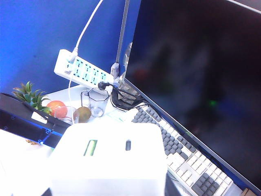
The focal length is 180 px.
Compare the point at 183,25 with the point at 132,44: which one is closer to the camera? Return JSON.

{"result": "point at 183,25"}

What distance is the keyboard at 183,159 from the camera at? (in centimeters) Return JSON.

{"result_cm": 65.6}

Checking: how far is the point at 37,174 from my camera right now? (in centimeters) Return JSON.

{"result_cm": 56.3}

